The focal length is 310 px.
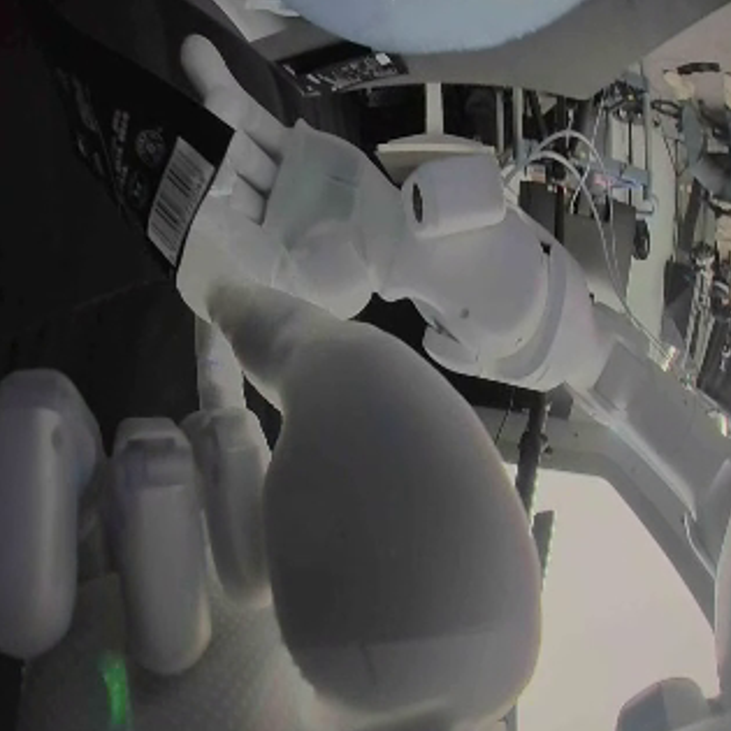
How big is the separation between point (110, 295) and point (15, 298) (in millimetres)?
205

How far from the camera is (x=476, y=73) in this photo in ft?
1.646

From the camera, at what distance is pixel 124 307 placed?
506 mm

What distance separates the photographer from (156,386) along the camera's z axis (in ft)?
2.065

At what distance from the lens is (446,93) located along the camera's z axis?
1643mm

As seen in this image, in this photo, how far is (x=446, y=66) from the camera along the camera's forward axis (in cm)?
49.2

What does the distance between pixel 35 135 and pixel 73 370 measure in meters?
0.342

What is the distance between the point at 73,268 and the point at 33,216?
108 millimetres

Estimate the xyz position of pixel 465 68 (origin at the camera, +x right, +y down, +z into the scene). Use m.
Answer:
(0.213, -0.439, 0.491)

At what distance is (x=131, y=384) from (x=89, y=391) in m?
0.116

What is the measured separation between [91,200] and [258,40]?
1.225 feet

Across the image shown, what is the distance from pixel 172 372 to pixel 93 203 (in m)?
0.394

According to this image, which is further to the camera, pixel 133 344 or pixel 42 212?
pixel 133 344

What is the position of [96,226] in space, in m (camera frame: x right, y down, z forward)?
(-0.479, -0.222, 0.408)

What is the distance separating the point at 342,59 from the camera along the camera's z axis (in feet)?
1.413

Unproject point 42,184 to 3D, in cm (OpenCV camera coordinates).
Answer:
(-48.7, -25.1, 28.2)

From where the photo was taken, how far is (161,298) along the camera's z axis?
0.618 meters

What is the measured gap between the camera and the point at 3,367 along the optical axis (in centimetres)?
24.9

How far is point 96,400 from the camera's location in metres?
0.447
